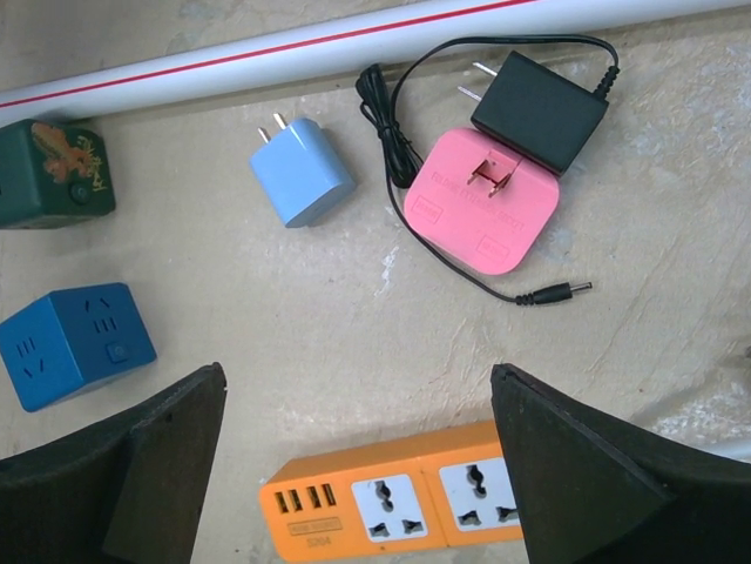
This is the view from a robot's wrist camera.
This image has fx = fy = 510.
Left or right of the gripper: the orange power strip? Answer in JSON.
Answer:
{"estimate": "right"}
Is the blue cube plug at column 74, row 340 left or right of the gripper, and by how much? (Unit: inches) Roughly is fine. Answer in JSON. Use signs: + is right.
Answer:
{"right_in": -7}
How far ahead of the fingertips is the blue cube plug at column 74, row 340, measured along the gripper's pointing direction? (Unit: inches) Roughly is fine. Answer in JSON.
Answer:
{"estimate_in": 4}
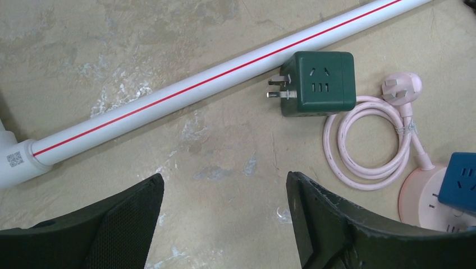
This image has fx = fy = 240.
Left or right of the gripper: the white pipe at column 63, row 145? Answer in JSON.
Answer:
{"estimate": "left"}
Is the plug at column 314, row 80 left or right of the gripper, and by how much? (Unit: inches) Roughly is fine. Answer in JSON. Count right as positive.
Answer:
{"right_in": 3}
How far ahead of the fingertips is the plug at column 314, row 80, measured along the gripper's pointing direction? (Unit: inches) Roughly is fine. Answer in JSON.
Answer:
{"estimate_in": 4}
